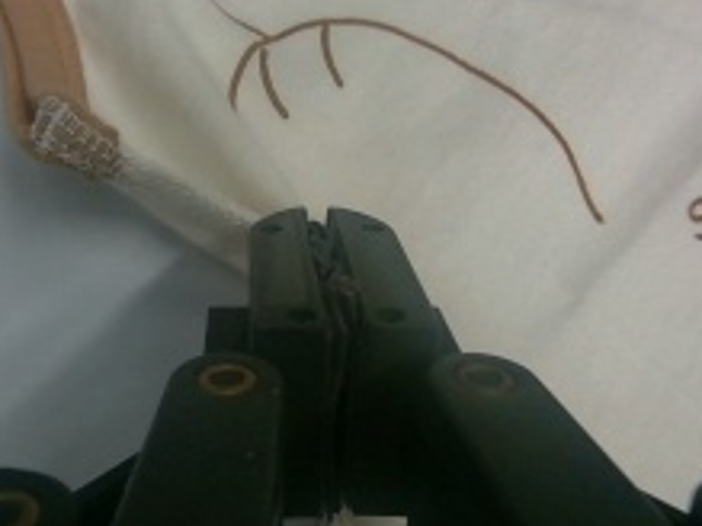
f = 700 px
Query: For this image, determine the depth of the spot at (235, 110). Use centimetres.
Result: Its depth is about 11.5 cm.
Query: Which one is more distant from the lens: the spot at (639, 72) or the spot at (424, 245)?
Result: Farther: the spot at (639, 72)
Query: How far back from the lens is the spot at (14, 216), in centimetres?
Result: It's roughly 11.4 cm from the lens.
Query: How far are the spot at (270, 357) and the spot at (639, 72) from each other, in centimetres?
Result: 10.8 cm or so.
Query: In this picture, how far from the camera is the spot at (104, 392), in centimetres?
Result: 10.8 cm or so.
